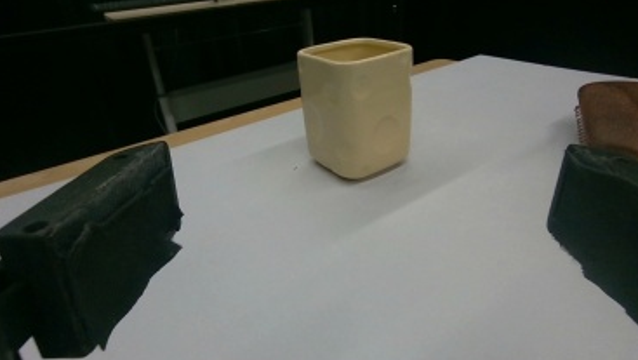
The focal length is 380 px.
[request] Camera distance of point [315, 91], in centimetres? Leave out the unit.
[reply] 32.4
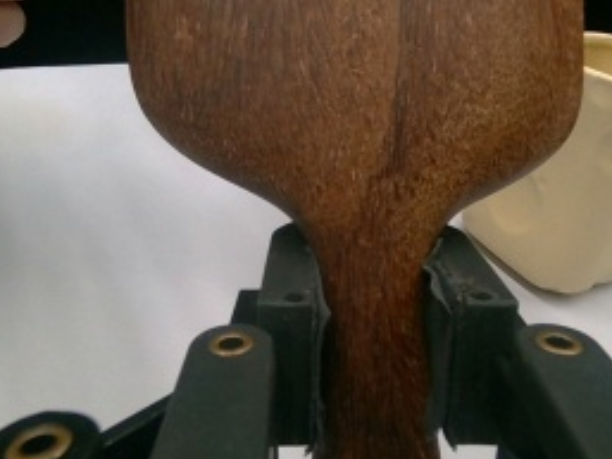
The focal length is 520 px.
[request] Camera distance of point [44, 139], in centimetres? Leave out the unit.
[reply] 34.2
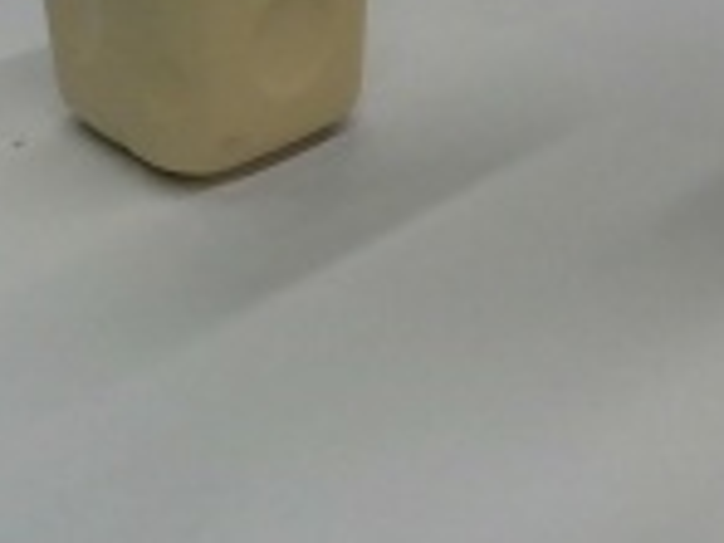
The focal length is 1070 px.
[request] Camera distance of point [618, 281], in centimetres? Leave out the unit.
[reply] 29.0
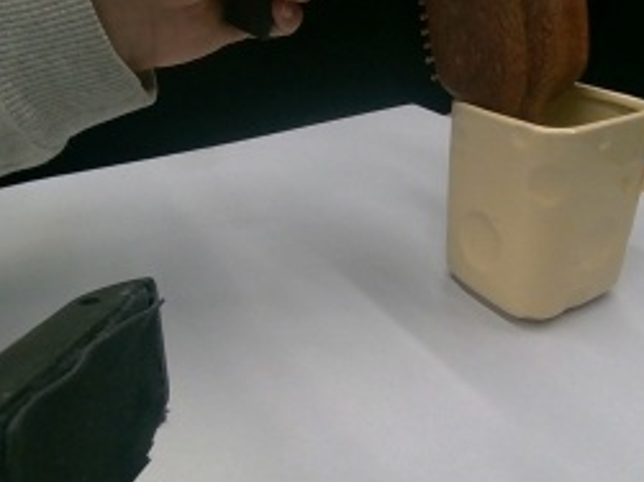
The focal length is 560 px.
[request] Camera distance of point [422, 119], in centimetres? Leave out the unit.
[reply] 61.8
